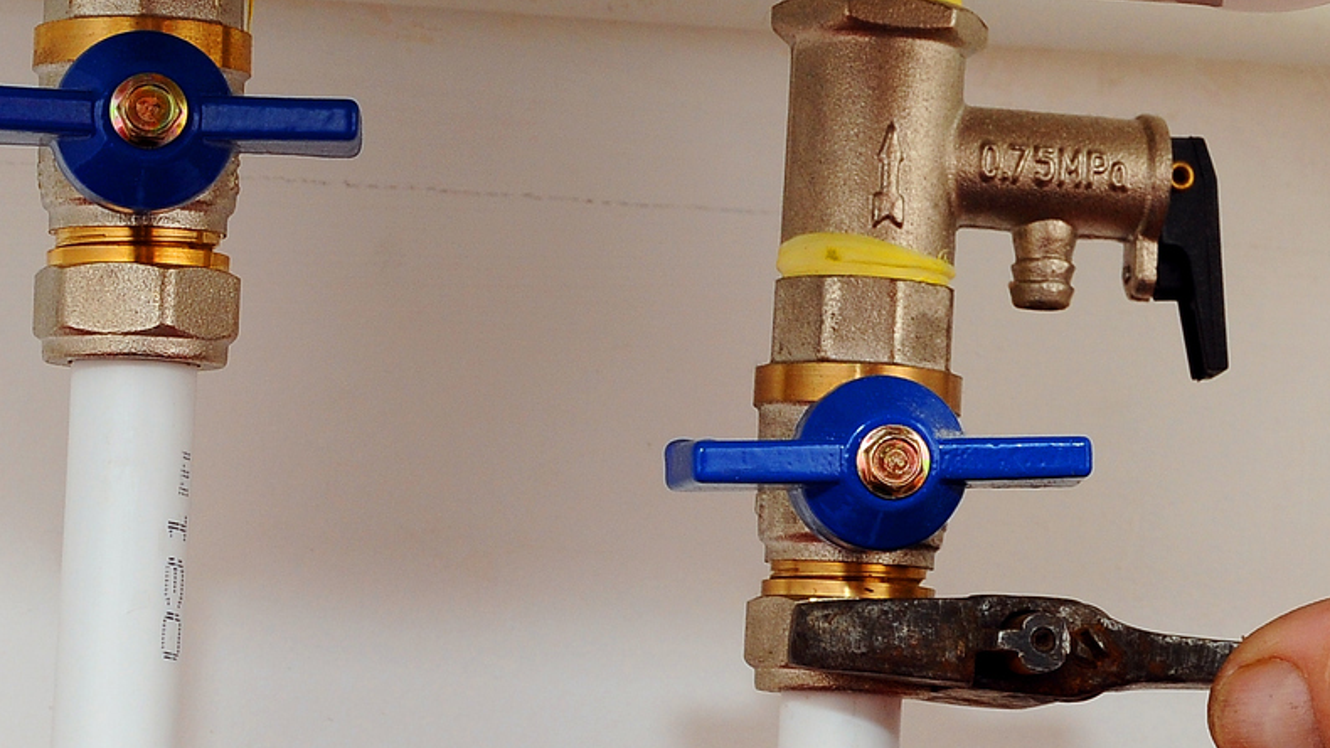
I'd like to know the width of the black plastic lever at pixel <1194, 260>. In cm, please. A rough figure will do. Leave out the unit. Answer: 1
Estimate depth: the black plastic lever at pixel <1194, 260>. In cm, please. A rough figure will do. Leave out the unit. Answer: 47
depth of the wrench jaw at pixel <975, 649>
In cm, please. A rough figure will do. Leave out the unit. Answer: 42
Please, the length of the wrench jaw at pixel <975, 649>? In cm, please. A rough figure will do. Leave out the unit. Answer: 6
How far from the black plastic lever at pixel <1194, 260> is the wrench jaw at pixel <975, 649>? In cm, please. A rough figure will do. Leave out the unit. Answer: 8
